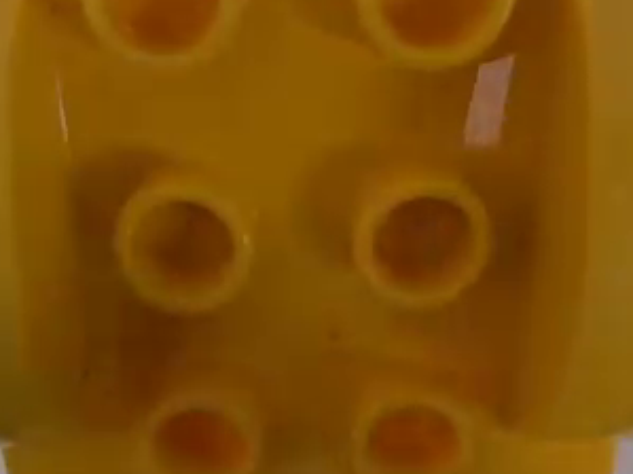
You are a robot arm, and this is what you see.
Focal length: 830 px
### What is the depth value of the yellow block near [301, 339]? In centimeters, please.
6.4

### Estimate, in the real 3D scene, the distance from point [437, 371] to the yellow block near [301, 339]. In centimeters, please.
1.1

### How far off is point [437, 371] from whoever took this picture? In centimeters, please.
6.5

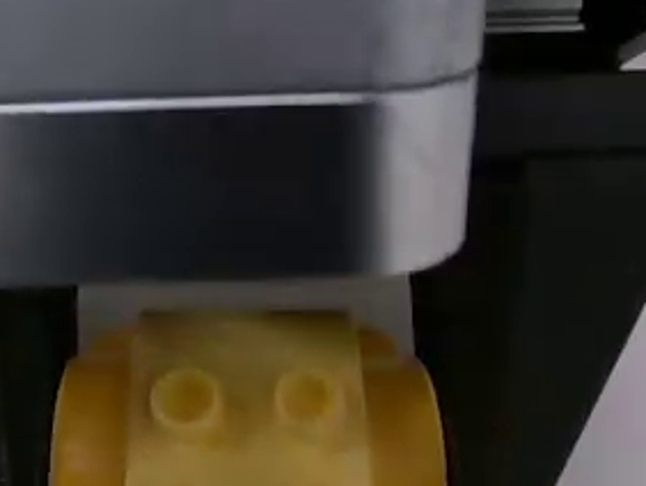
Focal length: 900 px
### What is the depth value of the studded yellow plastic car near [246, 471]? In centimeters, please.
10.3

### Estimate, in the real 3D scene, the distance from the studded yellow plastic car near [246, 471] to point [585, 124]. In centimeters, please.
5.2

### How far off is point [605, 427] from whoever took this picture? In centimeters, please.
16.6

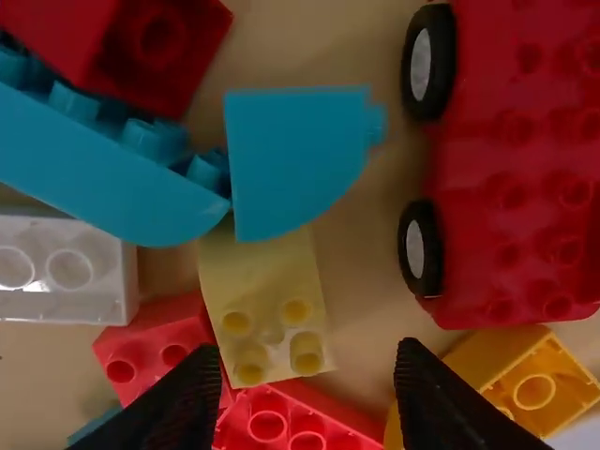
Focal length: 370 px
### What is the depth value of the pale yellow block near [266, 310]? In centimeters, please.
10.1

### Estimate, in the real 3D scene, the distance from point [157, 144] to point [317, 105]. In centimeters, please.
3.6

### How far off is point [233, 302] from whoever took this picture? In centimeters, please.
10.0

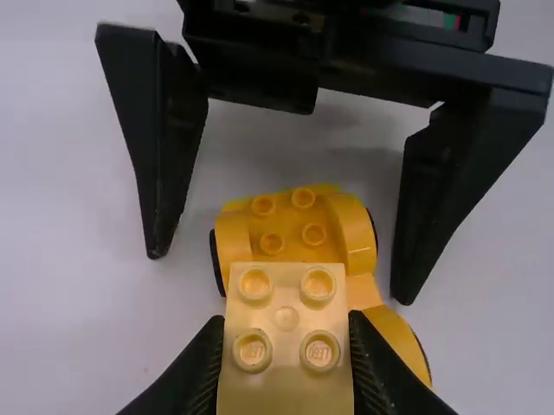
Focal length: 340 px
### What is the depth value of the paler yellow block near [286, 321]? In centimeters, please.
8.8

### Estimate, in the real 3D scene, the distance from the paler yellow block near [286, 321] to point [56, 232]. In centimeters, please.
12.1

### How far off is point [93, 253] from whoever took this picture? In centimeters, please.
14.6

